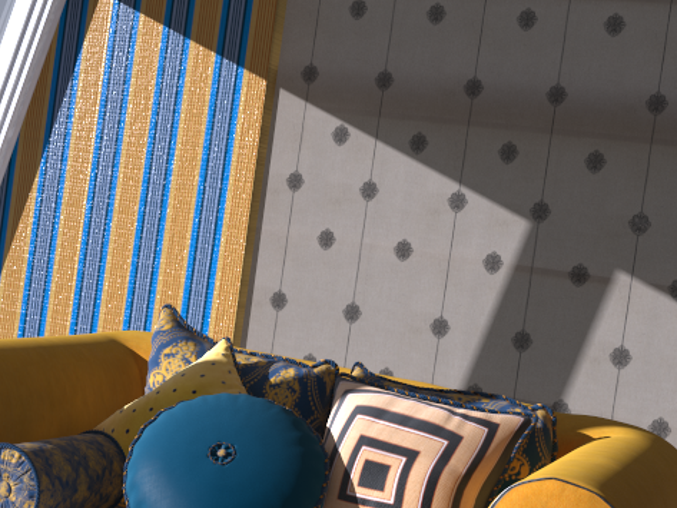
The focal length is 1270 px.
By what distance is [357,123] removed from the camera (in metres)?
4.93

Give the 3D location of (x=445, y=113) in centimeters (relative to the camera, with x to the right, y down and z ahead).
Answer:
(40, -53, 481)

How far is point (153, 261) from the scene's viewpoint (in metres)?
5.17

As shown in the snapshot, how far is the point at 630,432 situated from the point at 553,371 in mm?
1419

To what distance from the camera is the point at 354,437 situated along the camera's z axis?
3.00 meters

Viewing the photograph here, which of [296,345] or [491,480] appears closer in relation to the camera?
[491,480]

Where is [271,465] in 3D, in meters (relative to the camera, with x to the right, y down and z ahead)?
(-0.15, 0.48, 2.87)

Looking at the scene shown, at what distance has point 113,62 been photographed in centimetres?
526

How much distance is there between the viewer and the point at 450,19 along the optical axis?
481cm

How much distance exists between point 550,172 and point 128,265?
1.76 metres

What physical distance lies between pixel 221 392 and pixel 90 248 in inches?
89.1

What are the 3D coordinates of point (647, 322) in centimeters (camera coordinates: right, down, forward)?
(108, 24, 454)

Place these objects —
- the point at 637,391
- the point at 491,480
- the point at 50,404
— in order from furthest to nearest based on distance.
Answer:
1. the point at 637,391
2. the point at 50,404
3. the point at 491,480

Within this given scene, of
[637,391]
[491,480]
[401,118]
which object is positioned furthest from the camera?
[401,118]

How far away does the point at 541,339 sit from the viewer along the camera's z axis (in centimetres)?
466

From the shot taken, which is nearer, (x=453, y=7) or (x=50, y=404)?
(x=50, y=404)

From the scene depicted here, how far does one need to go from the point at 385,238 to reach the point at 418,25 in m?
0.82

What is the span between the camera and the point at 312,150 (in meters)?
4.99

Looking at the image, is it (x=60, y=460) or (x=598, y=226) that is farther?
(x=598, y=226)

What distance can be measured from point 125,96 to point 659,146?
215 centimetres

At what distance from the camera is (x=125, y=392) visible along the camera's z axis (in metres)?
3.60

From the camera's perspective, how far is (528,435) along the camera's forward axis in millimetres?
3100

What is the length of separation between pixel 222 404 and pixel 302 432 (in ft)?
0.66
